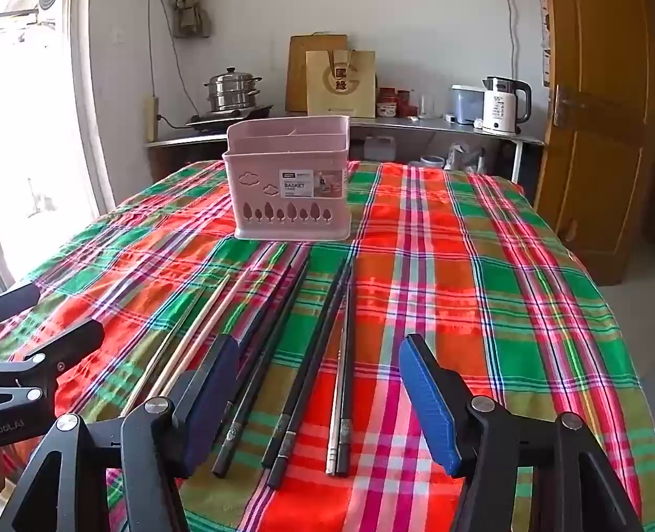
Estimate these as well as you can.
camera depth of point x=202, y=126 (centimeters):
135
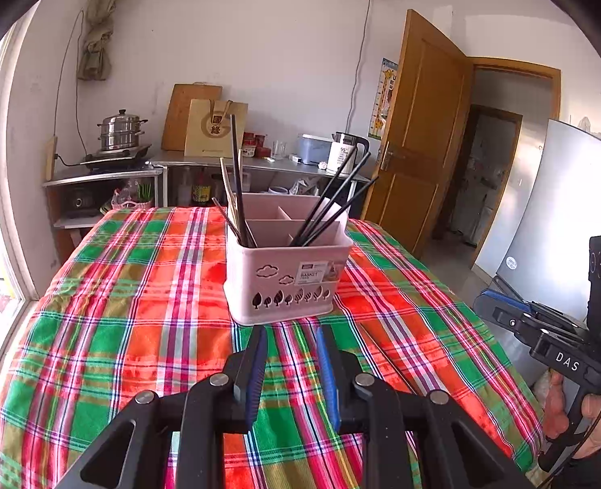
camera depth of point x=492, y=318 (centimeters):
15
